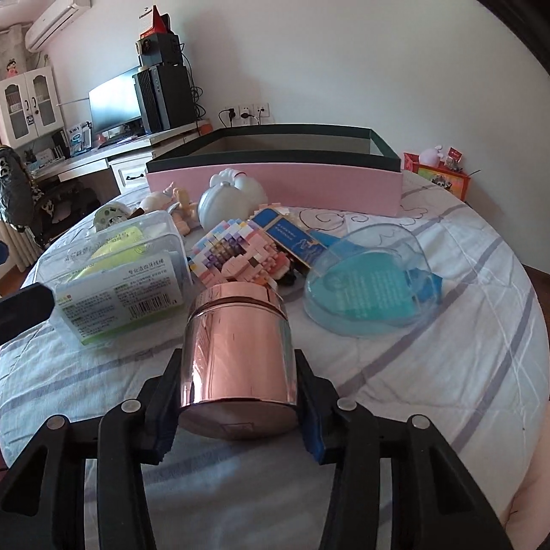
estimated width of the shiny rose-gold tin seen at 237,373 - 1.5 inches
